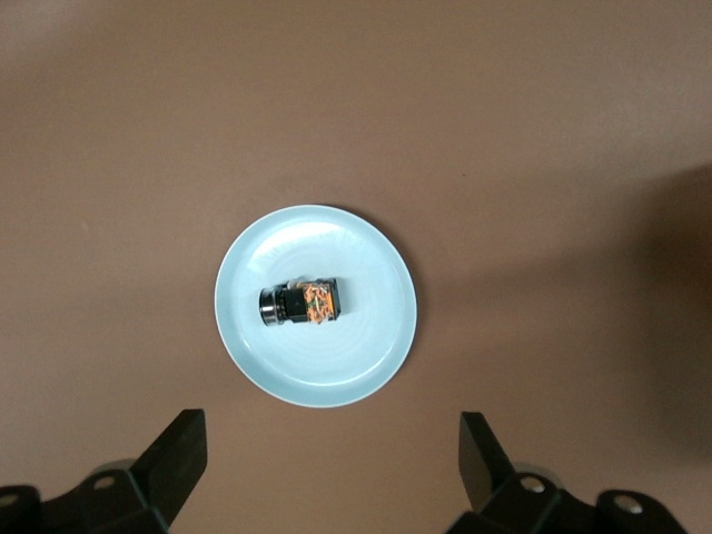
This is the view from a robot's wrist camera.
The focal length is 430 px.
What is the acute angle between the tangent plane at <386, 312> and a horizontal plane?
8°.
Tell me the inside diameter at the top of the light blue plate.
17.6 centimeters.
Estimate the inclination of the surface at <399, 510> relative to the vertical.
90°.
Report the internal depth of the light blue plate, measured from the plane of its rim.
1.4 centimeters.
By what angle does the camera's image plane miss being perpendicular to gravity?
13°.
